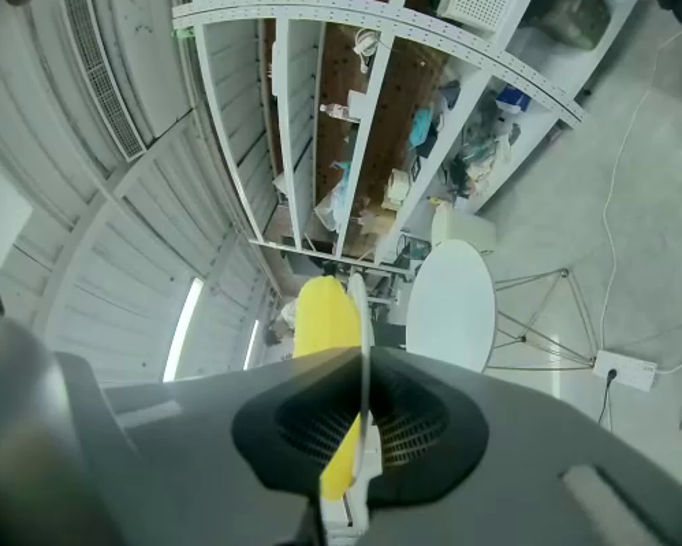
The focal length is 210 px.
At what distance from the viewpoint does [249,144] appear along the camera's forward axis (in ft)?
4.27

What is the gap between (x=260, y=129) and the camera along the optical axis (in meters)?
1.36

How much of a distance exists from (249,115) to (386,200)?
1.14 metres

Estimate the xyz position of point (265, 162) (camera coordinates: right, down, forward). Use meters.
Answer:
(-0.691, -0.961, 1.653)

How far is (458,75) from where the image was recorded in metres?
0.63

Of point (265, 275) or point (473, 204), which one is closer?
point (473, 204)

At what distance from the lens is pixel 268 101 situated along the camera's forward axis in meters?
1.23

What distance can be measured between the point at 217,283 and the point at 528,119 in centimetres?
326.3

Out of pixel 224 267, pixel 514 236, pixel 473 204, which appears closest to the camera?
pixel 514 236

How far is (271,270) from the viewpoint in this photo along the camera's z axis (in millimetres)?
4391

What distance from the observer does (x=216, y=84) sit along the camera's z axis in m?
0.74

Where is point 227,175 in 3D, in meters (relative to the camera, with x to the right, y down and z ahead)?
(-1.308, -1.053, 2.068)

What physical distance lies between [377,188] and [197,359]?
3.35 m

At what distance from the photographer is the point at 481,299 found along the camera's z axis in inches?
15.63

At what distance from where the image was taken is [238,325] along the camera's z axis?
13.441 ft

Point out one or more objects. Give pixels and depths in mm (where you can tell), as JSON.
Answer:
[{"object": "corn", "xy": [325, 319]}, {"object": "plate", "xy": [362, 340]}, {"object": "table", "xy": [450, 307], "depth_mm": 542}]

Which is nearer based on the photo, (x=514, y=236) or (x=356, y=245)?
(x=514, y=236)

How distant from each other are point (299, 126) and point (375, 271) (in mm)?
2406
